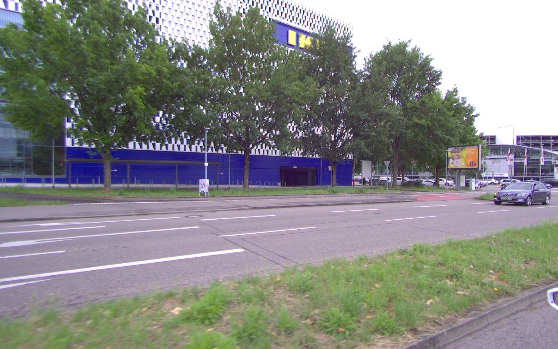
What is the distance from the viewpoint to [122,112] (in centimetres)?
2069

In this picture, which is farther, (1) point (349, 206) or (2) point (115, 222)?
(1) point (349, 206)

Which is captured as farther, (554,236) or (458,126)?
(458,126)

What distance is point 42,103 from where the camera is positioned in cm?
1672

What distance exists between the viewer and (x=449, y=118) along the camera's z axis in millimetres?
38813

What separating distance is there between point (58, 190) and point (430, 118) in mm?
38833

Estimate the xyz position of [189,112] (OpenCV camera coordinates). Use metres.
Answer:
(-7.24, -4.79, 23.49)

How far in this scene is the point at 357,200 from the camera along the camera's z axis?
19082 mm

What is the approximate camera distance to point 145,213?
40.4 feet

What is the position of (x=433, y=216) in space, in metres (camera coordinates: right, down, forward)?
(5.63, 1.49, 10.47)

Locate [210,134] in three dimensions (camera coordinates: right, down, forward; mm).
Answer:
(-5523, -3075, 23339)

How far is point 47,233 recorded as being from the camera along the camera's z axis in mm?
7367

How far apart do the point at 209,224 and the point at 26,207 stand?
9551 millimetres

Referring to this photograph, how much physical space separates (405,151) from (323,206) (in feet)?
99.4

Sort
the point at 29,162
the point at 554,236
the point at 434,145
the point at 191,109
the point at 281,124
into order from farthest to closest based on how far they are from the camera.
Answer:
the point at 434,145 > the point at 29,162 > the point at 281,124 > the point at 191,109 > the point at 554,236

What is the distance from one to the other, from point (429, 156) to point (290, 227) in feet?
134

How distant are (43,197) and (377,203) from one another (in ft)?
57.9

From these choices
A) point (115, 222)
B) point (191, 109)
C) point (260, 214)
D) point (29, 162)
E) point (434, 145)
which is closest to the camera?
point (115, 222)

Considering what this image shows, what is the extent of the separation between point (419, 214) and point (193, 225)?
8.35 m

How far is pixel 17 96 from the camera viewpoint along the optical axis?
649 inches

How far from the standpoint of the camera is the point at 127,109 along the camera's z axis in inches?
817

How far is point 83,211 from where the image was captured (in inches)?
468

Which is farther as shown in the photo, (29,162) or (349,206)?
(29,162)
